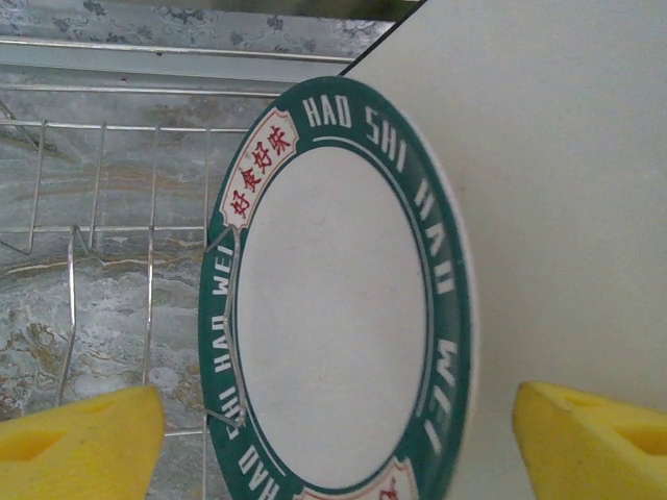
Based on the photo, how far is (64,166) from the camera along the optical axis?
25.0cm

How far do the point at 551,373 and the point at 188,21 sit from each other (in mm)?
296

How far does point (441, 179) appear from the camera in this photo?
0.325 ft

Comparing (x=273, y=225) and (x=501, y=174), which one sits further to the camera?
(x=273, y=225)

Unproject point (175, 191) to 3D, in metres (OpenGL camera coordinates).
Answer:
(-0.101, 0.038, -0.258)

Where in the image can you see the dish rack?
[99,128]

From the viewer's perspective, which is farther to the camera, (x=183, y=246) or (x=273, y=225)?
(x=183, y=246)

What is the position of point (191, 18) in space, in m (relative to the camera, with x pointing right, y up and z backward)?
(-0.096, 0.155, -0.269)

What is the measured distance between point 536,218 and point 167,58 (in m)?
0.27

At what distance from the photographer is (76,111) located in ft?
0.85

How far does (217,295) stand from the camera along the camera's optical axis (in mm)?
222

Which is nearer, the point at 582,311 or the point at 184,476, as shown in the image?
the point at 582,311

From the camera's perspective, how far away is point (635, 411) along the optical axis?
7.4 cm

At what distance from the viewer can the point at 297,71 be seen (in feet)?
0.94

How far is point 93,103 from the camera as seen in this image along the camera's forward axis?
26.1 centimetres

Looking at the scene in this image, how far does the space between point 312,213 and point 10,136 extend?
21.6 cm

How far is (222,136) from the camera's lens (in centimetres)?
27.0

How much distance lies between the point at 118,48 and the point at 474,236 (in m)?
0.28
